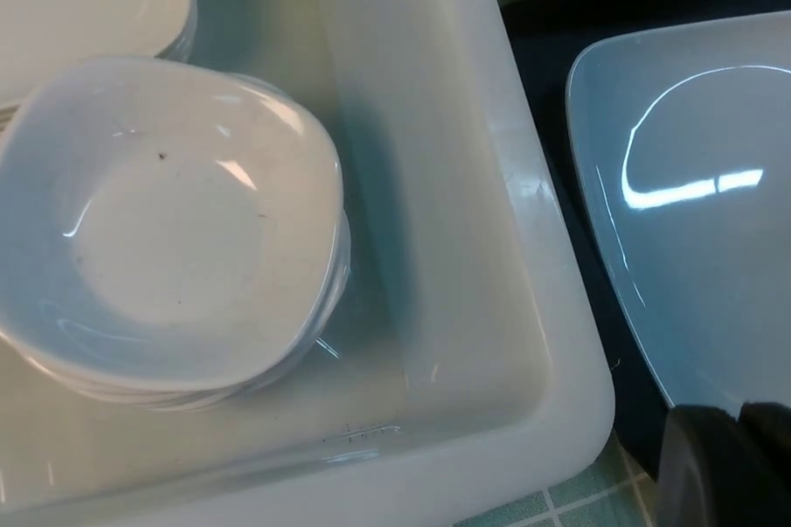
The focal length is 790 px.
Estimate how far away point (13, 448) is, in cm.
32.7
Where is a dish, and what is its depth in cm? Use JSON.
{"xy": [153, 243], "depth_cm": 30.5}
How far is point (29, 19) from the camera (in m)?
0.35
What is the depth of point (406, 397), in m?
0.36
